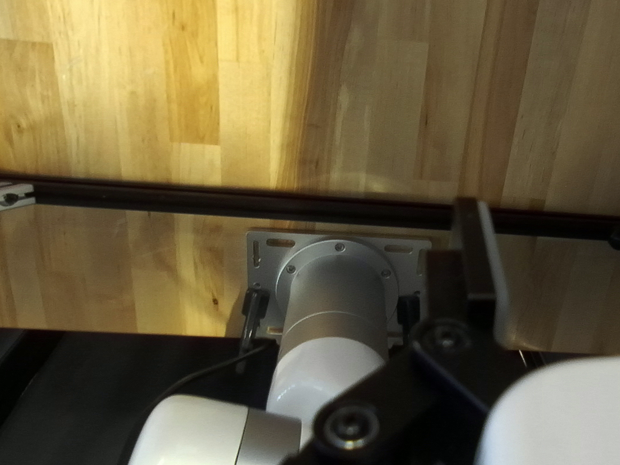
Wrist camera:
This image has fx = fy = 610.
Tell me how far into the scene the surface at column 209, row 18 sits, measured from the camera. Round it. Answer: Maybe 54 centimetres.
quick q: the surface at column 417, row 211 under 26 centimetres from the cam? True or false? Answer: false
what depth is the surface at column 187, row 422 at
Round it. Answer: Roughly 37 centimetres from the viewpoint.
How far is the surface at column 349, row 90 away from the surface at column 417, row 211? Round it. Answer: Just about 13 centimetres.
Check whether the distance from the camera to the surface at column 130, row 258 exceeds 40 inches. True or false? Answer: false
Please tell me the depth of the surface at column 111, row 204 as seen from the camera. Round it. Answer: The surface at column 111, row 204 sits about 61 centimetres away.
